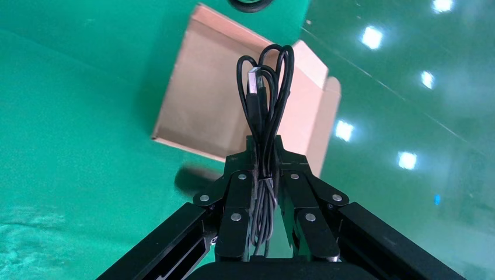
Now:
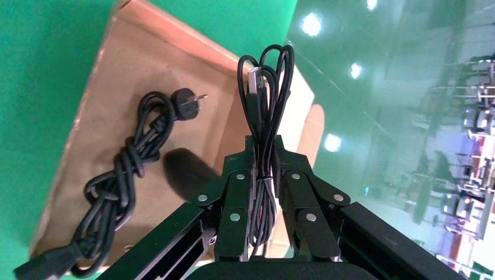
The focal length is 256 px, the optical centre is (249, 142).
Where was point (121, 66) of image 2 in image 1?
[193, 46]
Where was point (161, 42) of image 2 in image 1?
[214, 32]
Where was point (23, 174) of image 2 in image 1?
[148, 100]
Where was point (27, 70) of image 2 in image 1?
[151, 48]
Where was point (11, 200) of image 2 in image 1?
[143, 112]
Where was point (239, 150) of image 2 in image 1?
hidden
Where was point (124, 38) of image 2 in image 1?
[194, 31]
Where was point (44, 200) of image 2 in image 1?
[156, 115]
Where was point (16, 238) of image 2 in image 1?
[144, 132]
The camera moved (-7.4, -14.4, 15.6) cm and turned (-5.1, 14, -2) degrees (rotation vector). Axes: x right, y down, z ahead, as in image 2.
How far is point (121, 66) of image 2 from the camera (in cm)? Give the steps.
Same point in image 1: (193, 46)
Lens distortion: small
Corrected for the turn = (193, 46) rotated by (5.1, -14, 2) degrees = (123, 5)
Disparity in y = 5 - 66 = -61 px
Pixels from centre = 5 - 142 = -137 px
Depth = (focal length × move down - pixels from centre × move ahead) / disparity = (256 × (-14.4) - (-137) × 15.6) / (-61) = (-3686.4 - (-2137.2)) / (-61) = -1549.2 / (-61) = 25.4 cm
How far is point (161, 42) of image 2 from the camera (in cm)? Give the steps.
Same point in image 1: (214, 32)
Lens distortion: small
Corrected for the turn = (214, 32) rotated by (5.1, -14, 2) degrees = (148, -7)
Disparity in y = -7 - 42 = -49 px
Pixels from centre = -7 - 142 = -149 px
Depth = (focal length × move down - pixels from centre × move ahead) / disparity = (256 × (-14.4) - (-149) × 15.6) / (-49) = (-3686.4 - (-2324.4)) / (-49) = -1362 / (-49) = 27.8 cm
